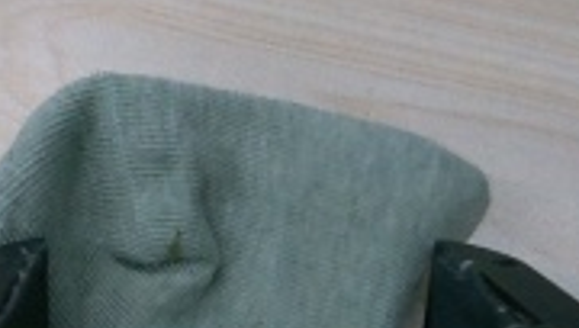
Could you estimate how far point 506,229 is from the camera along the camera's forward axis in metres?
0.14

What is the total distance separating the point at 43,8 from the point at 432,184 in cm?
11.6

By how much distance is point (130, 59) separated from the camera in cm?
16.5

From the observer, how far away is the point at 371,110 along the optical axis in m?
0.15

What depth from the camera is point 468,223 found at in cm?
11.3

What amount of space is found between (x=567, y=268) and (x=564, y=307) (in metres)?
0.06

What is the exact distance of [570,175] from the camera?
0.481ft

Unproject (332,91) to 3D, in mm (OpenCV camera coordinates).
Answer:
(9, -15, 158)

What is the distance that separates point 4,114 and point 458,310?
4.61 inches

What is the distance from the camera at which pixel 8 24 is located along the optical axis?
6.78 inches

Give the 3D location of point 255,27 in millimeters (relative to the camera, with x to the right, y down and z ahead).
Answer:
(-8, -31, 167)

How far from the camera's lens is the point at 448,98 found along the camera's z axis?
0.510ft

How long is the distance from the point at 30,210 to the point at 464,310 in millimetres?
61

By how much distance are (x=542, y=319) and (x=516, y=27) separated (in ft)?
0.32

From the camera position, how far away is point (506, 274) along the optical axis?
90 mm

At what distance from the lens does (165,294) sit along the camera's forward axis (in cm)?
10.5

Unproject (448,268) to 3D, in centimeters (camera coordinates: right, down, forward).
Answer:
(2.0, 1.4, 9.4)

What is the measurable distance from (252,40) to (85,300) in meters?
0.08
